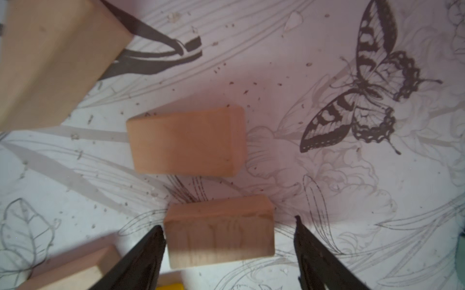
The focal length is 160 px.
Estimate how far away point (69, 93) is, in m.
0.077
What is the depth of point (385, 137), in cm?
10.3
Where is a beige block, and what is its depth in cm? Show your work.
Pixel: (220, 231)
Endpoints: (166, 237), (273, 225)
Size in the image = sqrt((273 - 166)^2 + (237 - 225)^2) = 108 px
Real size: about 5.9 cm
Distance = focal length * real size / size in the image = 160 * 5.9 / 108 = 8.7 cm
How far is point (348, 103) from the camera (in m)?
0.098
